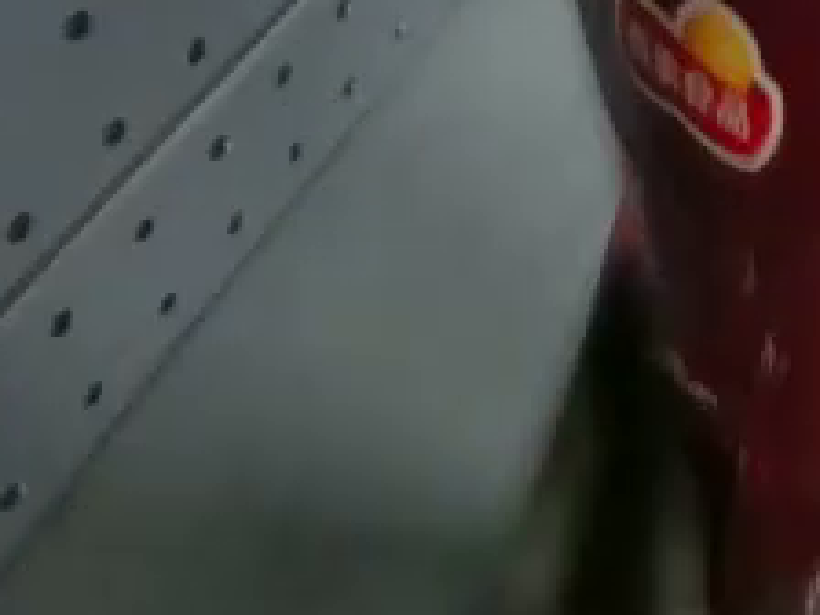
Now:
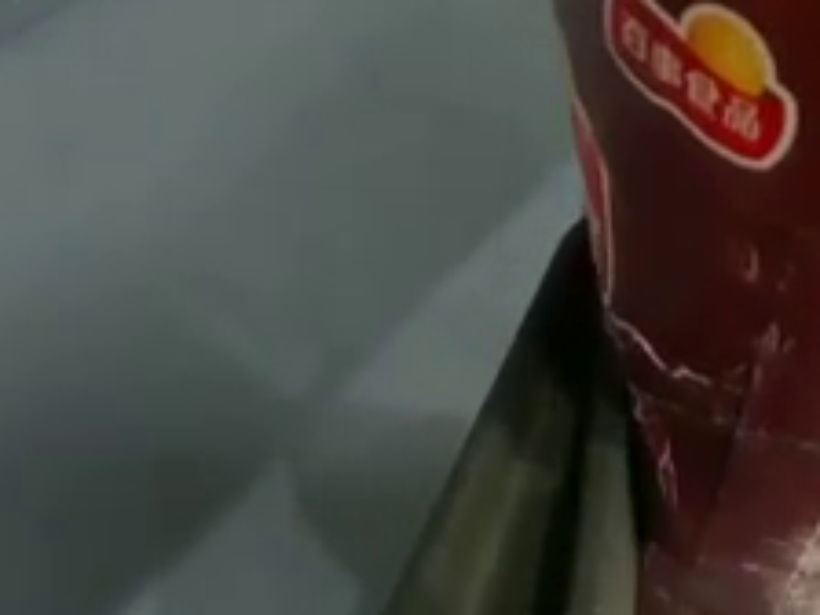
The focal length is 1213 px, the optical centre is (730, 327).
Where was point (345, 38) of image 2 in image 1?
[556, 291]
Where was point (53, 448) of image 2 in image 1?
out of view
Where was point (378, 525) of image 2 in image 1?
out of view
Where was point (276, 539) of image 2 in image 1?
out of view
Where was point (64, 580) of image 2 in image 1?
out of view
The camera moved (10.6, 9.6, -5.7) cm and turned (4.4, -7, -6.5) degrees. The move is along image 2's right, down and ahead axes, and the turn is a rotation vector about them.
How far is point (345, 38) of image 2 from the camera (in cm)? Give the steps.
Same point in image 1: (556, 291)
Lens distortion: small
Without the rotation = (556, 291) rotated by (-4.4, 7, 6.5) degrees = (705, 373)
Disparity in x = 705 − 345 = 360 px
Pixels from centre = 705 − 730 = -25 px
Depth = (focal length × move right − pixels from centre × move ahead) ÷ disparity = (1213 × 10.6 − (-25) × (-5.7)) ÷ 360 = (12857.8 − 142.5) ÷ 360 = 12715.3 ÷ 360 = 35.3 cm
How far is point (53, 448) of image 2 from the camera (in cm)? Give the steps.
Same point in image 1: out of view, so can't triangulate
Estimated depth ≈ 25.3 cm
